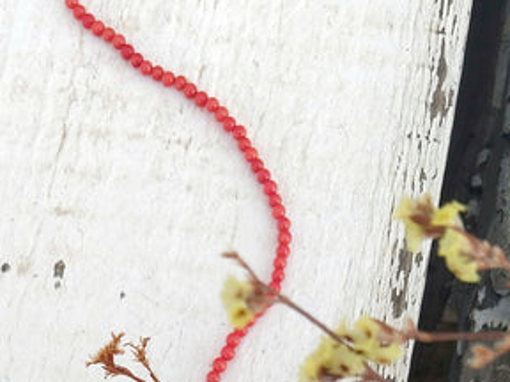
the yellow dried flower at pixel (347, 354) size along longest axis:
1.9 centimeters
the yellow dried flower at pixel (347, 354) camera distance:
30.4 centimeters
